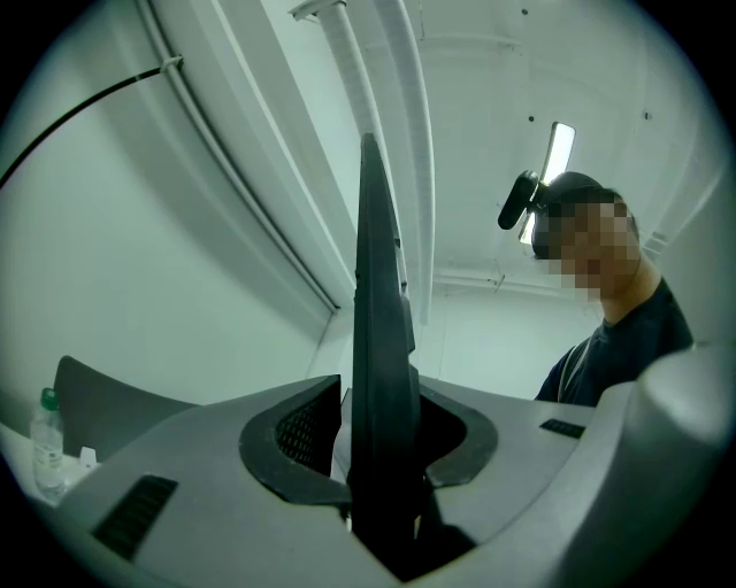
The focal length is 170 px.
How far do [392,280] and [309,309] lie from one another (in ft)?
3.718

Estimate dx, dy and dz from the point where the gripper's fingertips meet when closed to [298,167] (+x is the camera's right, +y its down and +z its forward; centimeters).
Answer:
(-29.6, -58.4, 50.3)

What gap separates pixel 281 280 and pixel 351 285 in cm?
47.4

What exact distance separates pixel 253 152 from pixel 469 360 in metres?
2.256

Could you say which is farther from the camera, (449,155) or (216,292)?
(449,155)

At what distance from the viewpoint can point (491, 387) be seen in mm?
1376

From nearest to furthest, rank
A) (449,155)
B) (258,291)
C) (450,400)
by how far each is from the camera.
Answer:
1. (450,400)
2. (258,291)
3. (449,155)

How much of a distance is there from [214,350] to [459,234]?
7.984 feet

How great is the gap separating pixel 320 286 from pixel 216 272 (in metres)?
0.725

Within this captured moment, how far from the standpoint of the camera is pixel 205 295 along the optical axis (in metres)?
0.516

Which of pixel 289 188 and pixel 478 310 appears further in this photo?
pixel 478 310

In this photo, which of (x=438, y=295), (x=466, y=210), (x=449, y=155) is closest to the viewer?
(x=449, y=155)

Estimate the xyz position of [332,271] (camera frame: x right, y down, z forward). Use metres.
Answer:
(-0.218, -0.134, 1.098)

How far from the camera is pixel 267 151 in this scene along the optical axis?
501 millimetres

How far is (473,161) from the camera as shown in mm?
1264

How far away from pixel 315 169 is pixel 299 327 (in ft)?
2.899

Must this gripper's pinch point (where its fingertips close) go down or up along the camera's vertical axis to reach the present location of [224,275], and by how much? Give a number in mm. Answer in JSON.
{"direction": "up", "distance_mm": 124}

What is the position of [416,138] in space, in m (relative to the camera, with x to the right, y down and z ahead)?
(0.203, -0.627, 0.554)

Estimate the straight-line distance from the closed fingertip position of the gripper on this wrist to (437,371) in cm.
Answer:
178.8

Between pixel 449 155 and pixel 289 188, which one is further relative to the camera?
pixel 449 155

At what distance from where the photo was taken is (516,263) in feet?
6.453

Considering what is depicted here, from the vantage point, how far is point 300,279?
1054 mm

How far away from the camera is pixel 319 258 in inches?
39.77

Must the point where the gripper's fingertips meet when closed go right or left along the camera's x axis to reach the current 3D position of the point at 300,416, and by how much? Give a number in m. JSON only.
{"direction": "left", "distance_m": 0.038}

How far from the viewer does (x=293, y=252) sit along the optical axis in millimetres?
958

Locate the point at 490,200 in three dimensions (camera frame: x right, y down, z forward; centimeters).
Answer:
(131.7, -98.4, 149.7)

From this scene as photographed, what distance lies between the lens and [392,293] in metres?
0.095
